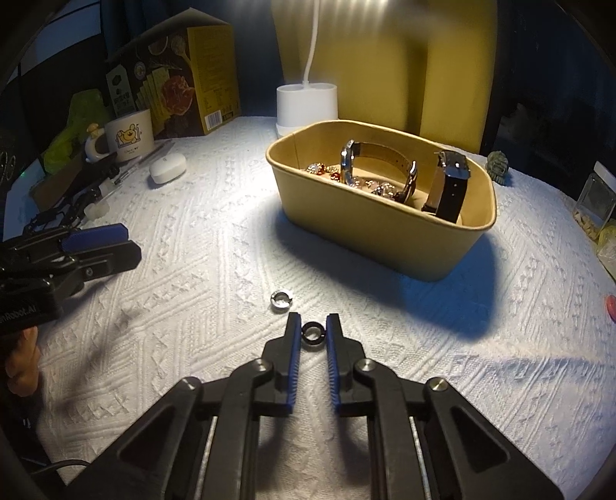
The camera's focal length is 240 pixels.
What's nearer the camera in this picture, pixel [416, 352] or the yellow tub at [370, 231]?
Going with pixel [416, 352].
Who's farther from the camera here, pixel [200, 206] or pixel [161, 365]?
That's pixel [200, 206].
In this picture, how far from the camera is pixel [473, 314]?
Maybe 12.6 centimetres.
If you stretched a string from the yellow tub at [370, 231] straight to pixel [416, 352], how long would it be?
approx 7.7 centimetres
Looking at this photo, what's the depth of pixel [281, 299]?
Maybe 14.2 centimetres.
What's the distance from my viewpoint to pixel [316, 135]?
Somewhere near 20.3 centimetres.
How far away does pixel [357, 303] sit from the point where this was shot?
Around 13.9 centimetres.
Length of the straight line joining pixel [357, 303] and pixel [281, 299]?
I get 4.6 centimetres.
